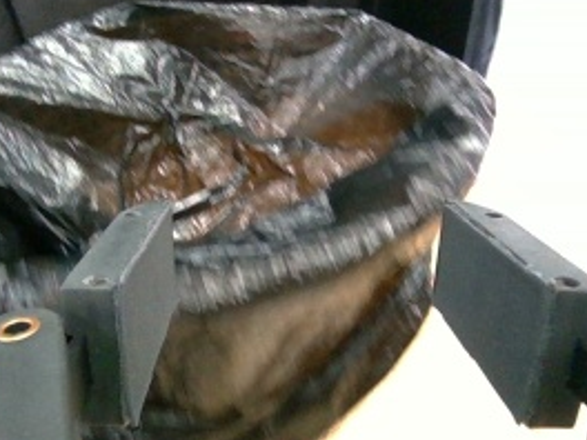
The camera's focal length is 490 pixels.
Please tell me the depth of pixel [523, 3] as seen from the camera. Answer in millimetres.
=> Around 1726mm.
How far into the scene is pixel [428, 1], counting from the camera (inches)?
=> Around 57.0in.
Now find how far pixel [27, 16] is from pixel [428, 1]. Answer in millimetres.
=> Around 1102mm.
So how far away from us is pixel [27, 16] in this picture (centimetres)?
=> Around 107.2cm.
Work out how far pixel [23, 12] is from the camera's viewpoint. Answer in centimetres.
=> Around 106.1cm.
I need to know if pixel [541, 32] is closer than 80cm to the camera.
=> No.
